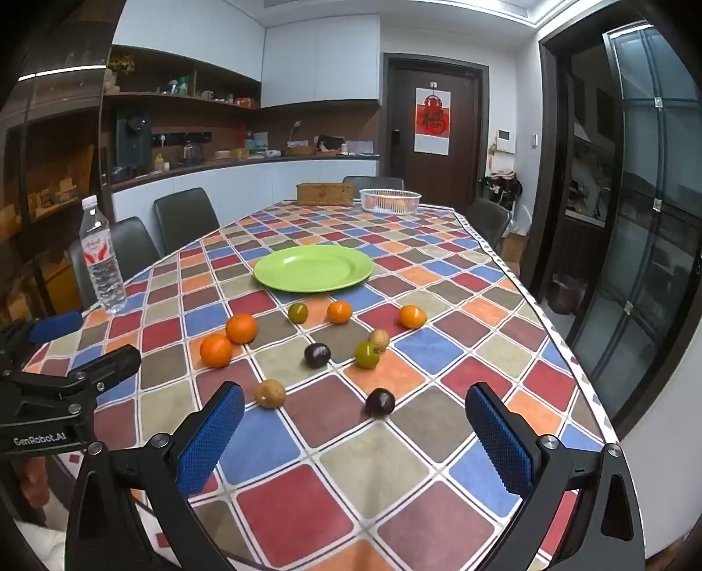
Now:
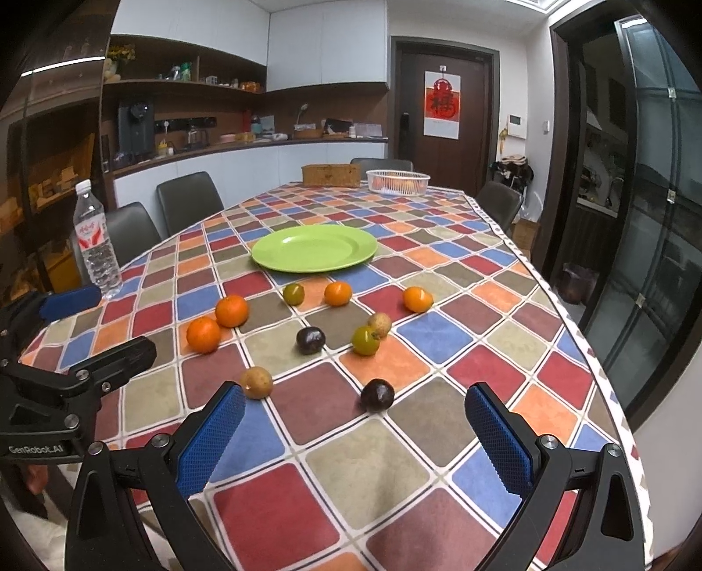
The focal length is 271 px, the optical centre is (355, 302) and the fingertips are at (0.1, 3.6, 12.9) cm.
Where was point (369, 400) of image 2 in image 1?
[373, 406]
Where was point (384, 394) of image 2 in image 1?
[386, 401]
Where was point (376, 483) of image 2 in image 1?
[382, 479]
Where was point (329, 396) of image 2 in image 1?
[336, 404]
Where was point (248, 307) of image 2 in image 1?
[256, 325]
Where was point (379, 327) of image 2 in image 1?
[379, 343]
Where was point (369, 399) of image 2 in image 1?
[373, 405]
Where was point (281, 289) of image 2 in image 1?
[285, 308]
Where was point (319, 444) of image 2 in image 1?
[331, 446]
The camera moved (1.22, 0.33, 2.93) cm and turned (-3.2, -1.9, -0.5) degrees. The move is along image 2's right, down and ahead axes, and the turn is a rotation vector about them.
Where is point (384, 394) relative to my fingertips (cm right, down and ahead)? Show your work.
Same point in image 1: (386, 401)
Lens distortion: too large to triangulate
Estimated depth ≈ 20.0 cm
Right of the camera ≈ 2.2 cm
Down from the camera ≈ 7.1 cm
From the fingertips = (right, down, depth) − fingertips = (2.2, 7.1, 20.0) − (0.1, 3.6, 12.9) = (2.1, 3.5, 7.1) cm
Between the fingers? no
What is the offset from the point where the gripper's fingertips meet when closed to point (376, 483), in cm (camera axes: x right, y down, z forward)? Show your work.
Same point in image 1: (382, 479)
Lens distortion: large, but it has little effect on this depth
Corrected for the turn = (382, 479) rotated by (3.2, 1.9, 0.5) degrees = (389, 459)
Parallax in y = 459 − 483 = -24 px
Pixels from centre = 459 − 302 = 157 px
Depth = (focal length × move down − pixels from centre × move ahead) ÷ parallax = (271 × 0.33 − 157 × 2.93) ÷ (-24) = (89.43 − 460.01) ÷ (-24) = -370.58 ÷ (-24) = 15.4 cm
Right of the camera ≈ 1.5 cm
Down from the camera ≈ 12.2 cm
From the fingertips = (right, down, depth) − fingertips = (1.5, 12.2, 15.4) − (0.1, 3.6, 12.9) = (1.4, 8.6, 2.5) cm
Between the fingers? no
